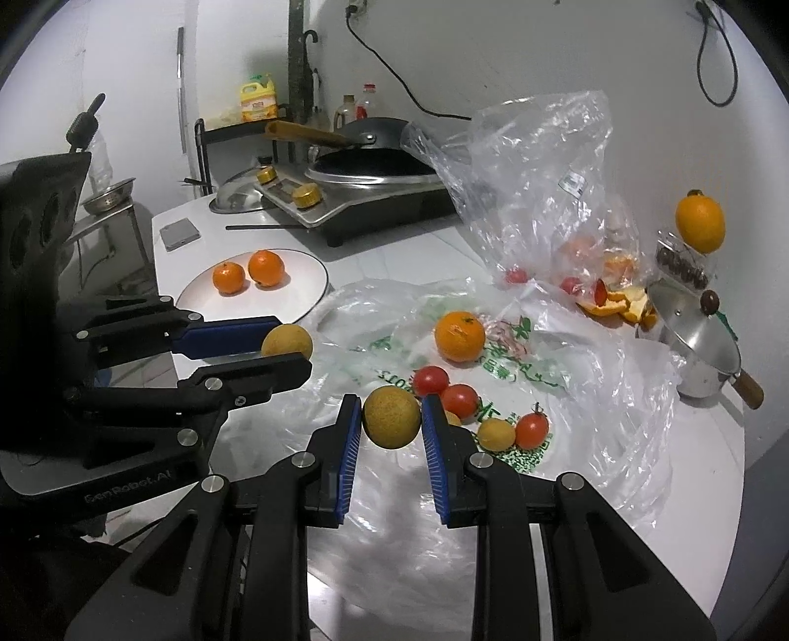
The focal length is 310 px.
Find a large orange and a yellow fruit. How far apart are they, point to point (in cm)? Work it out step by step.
Large orange: at (458, 335), depth ≈ 24.8 cm
Yellow fruit: at (390, 412), depth ≈ 11.5 cm
Offset in the image plane ≈ 6.2 cm
Depth offset = 24.8 - 11.5 = 13.3 cm
Straight-line distance = √(offset in the image plane² + depth offset²) = √(6.2² + 13.3²) = 14.7 cm
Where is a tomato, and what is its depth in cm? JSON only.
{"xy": [458, 399], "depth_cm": 21.0}
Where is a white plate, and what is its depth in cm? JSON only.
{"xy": [289, 301], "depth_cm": 32.2}
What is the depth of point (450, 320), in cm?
25.8
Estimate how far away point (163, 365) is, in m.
1.155
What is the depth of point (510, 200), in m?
0.338
